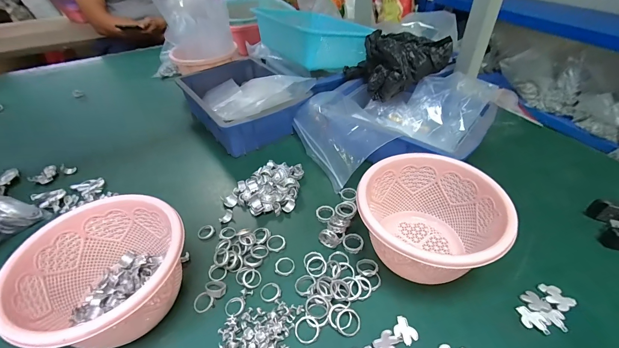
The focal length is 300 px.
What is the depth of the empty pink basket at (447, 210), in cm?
33.5
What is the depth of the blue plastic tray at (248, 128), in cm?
59.2
